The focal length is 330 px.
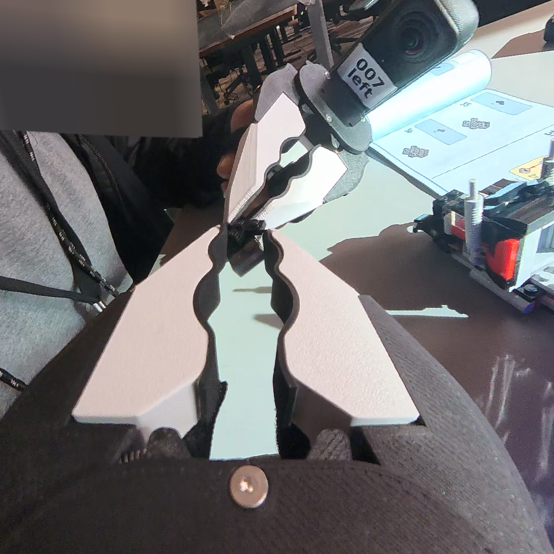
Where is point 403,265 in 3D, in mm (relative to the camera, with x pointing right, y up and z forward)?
(82, 9, 225)

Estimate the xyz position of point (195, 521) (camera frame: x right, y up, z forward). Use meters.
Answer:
(-0.012, -0.035, 0.047)

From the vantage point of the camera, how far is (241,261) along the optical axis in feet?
0.463

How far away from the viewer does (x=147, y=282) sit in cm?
9.6

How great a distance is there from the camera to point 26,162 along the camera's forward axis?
0.221m

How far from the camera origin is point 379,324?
0.296 ft

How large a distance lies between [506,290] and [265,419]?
140 millimetres

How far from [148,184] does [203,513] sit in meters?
0.394

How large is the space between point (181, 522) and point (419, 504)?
0.035 m

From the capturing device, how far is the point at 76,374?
2.70 inches

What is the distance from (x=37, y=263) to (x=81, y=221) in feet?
0.198

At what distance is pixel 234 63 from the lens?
8.383 feet

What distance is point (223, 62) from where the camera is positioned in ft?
8.130

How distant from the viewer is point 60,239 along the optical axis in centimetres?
24.8

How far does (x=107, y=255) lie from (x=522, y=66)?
464mm

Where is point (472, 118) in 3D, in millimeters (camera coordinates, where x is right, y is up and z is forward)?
(180, 148, 314)

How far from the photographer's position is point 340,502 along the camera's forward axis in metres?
0.052
